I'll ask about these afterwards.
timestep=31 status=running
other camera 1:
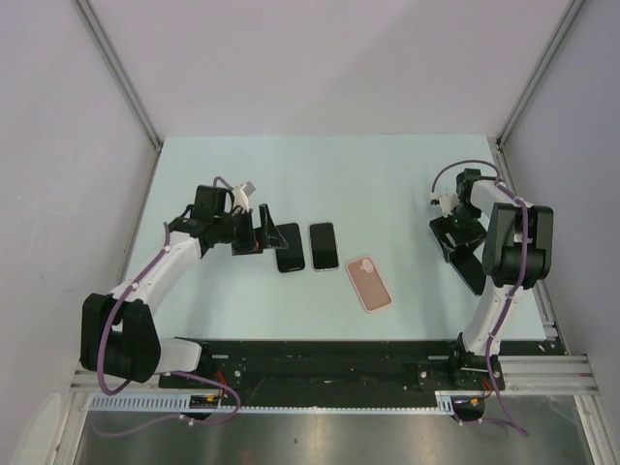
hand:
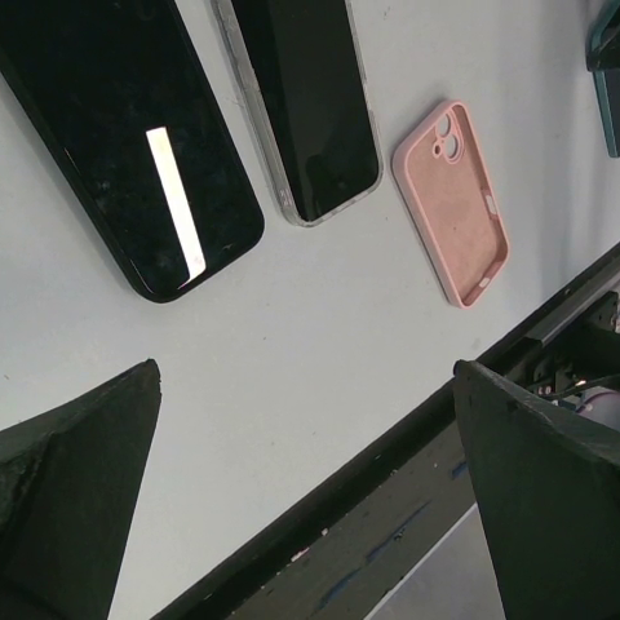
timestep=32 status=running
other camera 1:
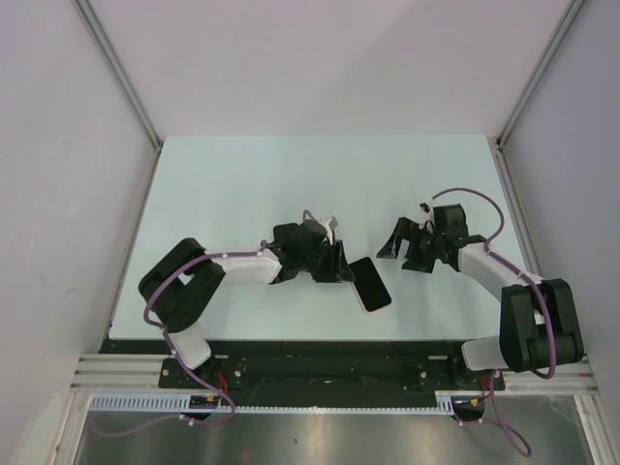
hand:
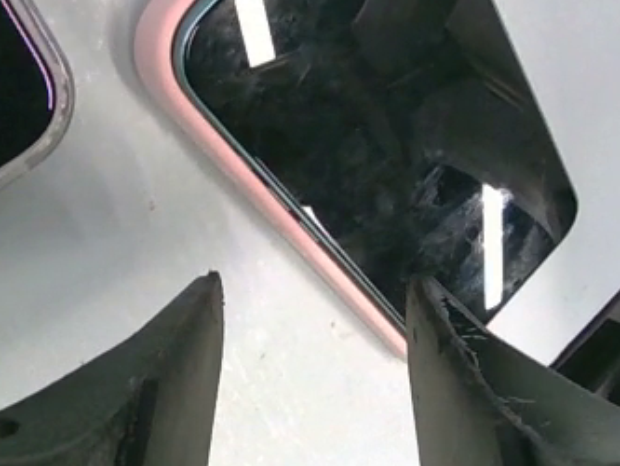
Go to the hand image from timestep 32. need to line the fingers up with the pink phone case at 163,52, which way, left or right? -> I'm going with left.
